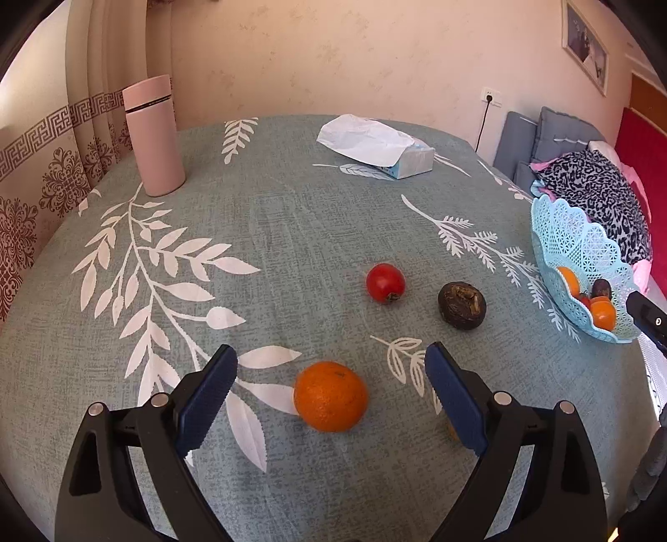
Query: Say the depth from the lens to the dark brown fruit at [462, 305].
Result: In this image, the depth of the dark brown fruit at [462, 305] is roughly 16.7 centimeters.
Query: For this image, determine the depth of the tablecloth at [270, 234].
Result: The tablecloth at [270, 234] lies at roughly 23.2 centimeters from the camera.
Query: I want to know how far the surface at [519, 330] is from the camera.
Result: In camera coordinates, the surface at [519, 330] has a depth of 17.6 centimeters.
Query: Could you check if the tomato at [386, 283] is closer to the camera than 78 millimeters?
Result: no
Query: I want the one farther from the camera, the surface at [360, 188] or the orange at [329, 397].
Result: Between the surface at [360, 188] and the orange at [329, 397], the object deeper in the scene is the surface at [360, 188].
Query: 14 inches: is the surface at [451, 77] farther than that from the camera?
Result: yes
